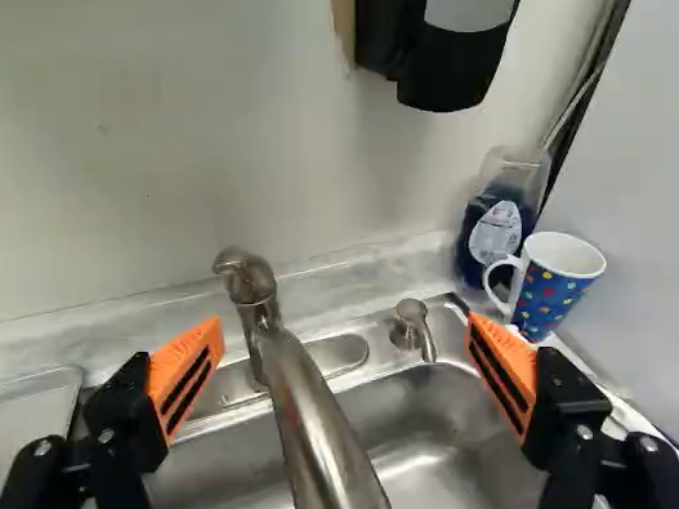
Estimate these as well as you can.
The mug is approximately 0.09 meters in width.
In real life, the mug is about 0.14 meters long.
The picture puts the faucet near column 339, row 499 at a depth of 0.16 meters.
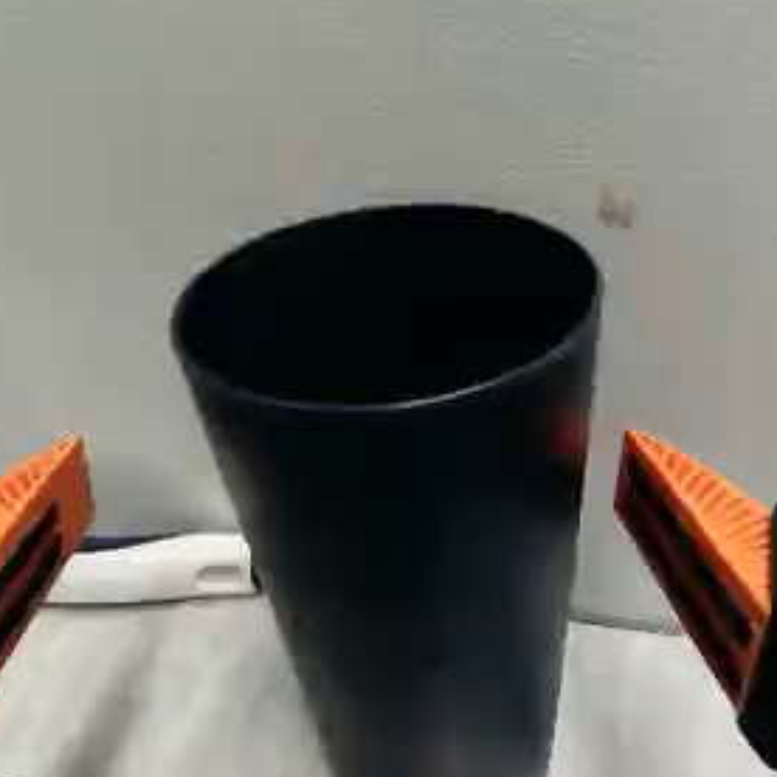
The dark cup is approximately 0.07 meters in width.
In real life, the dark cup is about 0.16 meters long.
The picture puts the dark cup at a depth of 0.19 meters.
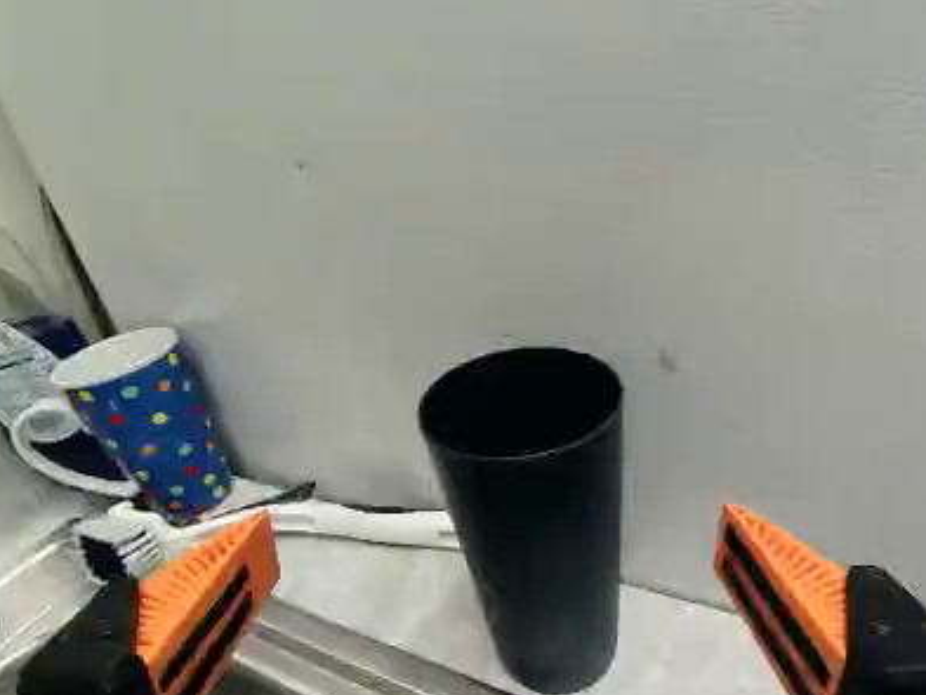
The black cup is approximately 0.07 meters in width.
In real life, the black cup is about 0.17 meters long.
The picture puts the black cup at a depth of 0.29 meters.
